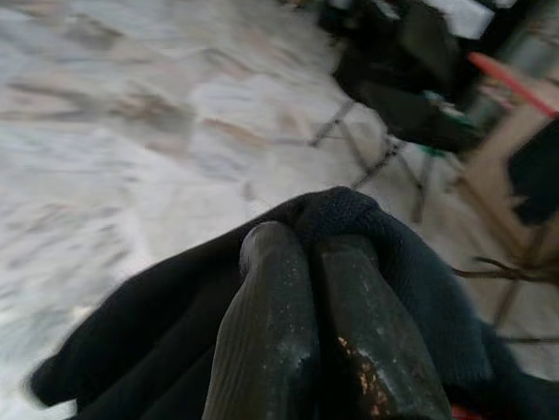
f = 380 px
* **Euclidean distance point (246, 253) to point (24, 124) (metres):** 1.217
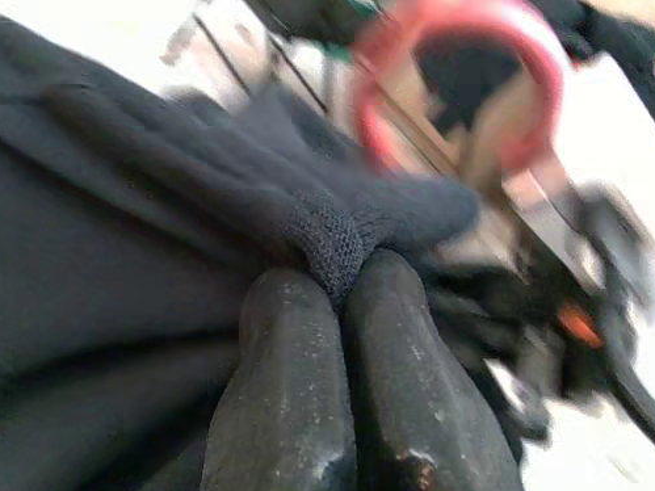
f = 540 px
* **Euclidean distance point (16, 166) to point (114, 422) (metres):** 0.055
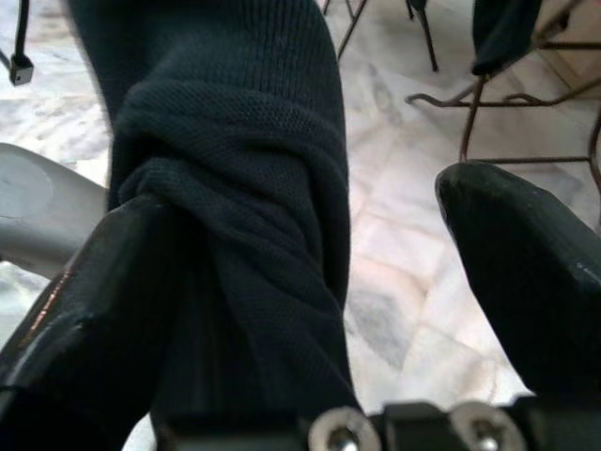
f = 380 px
* **Euclidean distance point (277, 63) to point (279, 248) (metres):** 0.040
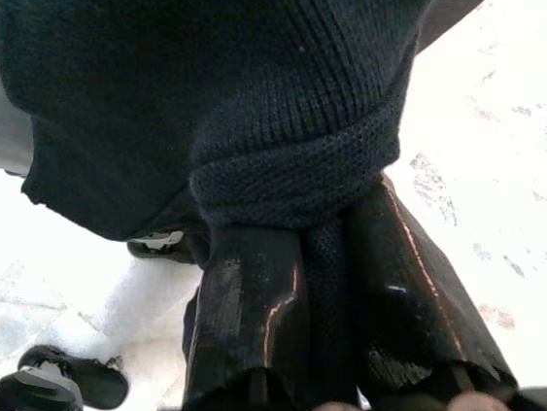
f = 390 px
* **Euclidean distance point (309, 142) to point (356, 2) (metres):** 0.021
